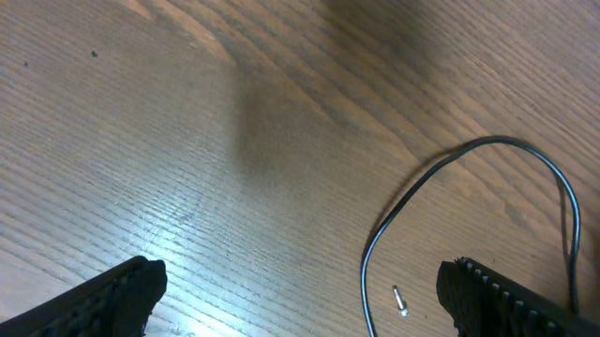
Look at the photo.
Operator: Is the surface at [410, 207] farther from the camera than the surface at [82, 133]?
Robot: Yes.
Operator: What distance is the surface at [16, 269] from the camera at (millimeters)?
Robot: Roughly 194 mm.
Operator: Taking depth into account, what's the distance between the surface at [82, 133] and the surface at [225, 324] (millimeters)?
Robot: Roughly 162 mm.
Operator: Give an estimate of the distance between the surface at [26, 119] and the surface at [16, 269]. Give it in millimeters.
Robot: Roughly 96 mm.
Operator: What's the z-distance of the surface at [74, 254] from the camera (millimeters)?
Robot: Roughly 199 mm.
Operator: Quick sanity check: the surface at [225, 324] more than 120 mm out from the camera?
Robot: Yes.
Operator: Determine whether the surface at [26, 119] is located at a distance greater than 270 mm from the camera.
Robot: No.
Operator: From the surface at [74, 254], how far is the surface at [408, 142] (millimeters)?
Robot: Roughly 246 mm.
